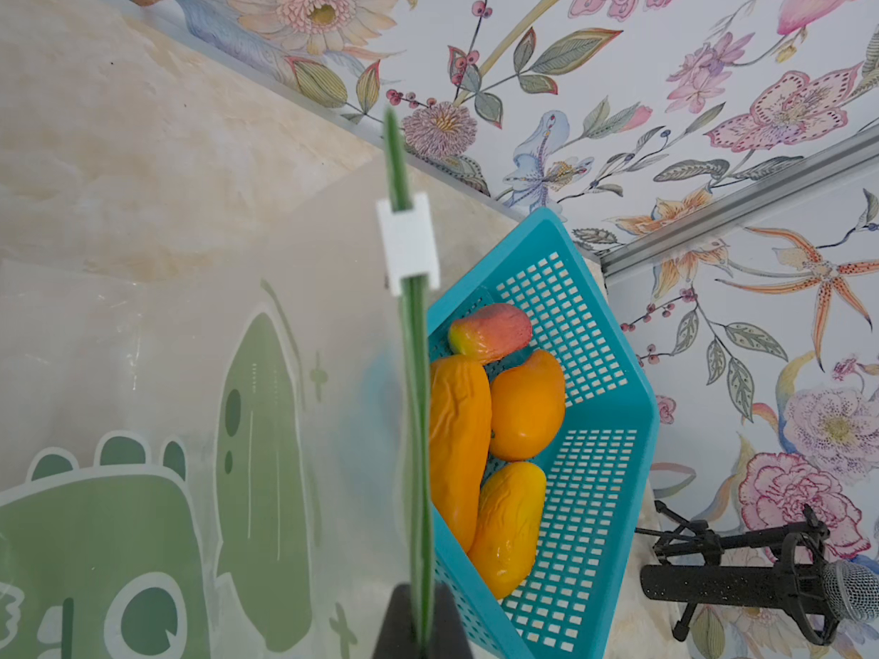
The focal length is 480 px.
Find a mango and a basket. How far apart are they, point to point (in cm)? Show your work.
Mango: at (493, 330), depth ≈ 46.9 cm
Basket: at (545, 630), depth ≈ 37.6 cm
Gap across the image ≈ 22.4 cm
Depth gap = 46.9 - 37.6 = 9.3 cm
Total distance = √(gap across the image² + depth gap²) = √(22.4² + 9.3²) = 24.3 cm
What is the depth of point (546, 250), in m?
0.524
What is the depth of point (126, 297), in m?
0.298
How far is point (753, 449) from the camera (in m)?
0.695
